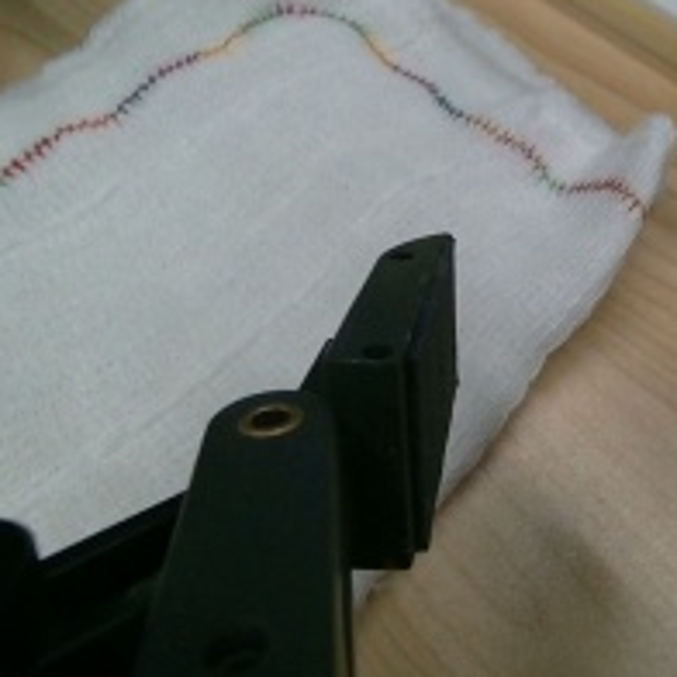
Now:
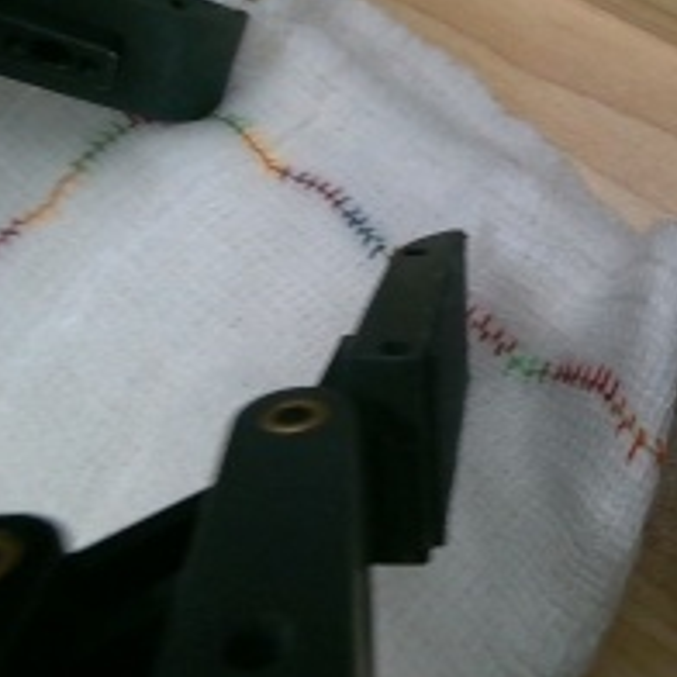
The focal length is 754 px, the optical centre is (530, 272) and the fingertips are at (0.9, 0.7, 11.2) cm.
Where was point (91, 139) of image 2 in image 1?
[252, 14]
